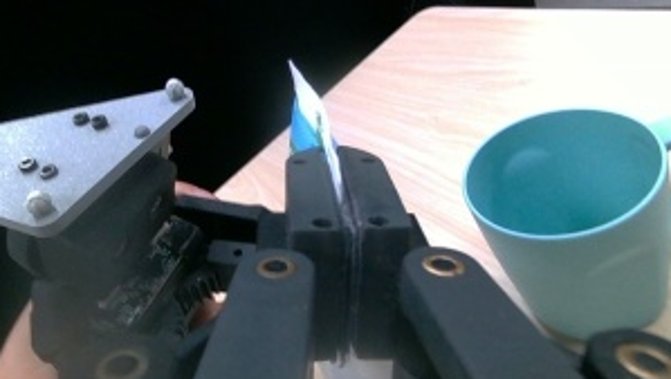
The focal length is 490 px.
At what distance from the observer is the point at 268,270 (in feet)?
0.24

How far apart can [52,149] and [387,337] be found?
9.9cm

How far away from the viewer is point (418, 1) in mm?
1366

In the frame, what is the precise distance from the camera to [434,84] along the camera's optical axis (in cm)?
52.5

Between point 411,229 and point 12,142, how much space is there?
0.360 ft

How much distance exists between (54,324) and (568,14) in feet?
1.71

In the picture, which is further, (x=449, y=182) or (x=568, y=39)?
(x=568, y=39)

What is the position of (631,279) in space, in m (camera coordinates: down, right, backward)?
(0.040, 0.134, -0.240)

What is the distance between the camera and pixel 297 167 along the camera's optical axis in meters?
0.11

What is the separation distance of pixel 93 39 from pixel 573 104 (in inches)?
45.58

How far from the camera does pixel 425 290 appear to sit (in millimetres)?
69

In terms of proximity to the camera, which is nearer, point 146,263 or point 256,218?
point 146,263

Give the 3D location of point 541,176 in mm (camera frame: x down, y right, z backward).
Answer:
(-8, 117, -293)

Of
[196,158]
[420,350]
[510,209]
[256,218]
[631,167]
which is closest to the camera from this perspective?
[420,350]

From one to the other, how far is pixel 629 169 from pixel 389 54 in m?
0.40

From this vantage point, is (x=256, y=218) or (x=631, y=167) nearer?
(x=256, y=218)

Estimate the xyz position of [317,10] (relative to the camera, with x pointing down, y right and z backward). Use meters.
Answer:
(-0.533, -0.055, -1.417)

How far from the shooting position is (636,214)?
0.21m

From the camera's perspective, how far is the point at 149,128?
0.13 metres

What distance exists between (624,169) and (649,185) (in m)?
0.02

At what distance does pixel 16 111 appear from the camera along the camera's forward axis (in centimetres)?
115.1

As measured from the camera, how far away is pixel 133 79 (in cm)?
126.0

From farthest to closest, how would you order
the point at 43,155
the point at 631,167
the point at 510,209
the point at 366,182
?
the point at 510,209 → the point at 631,167 → the point at 43,155 → the point at 366,182
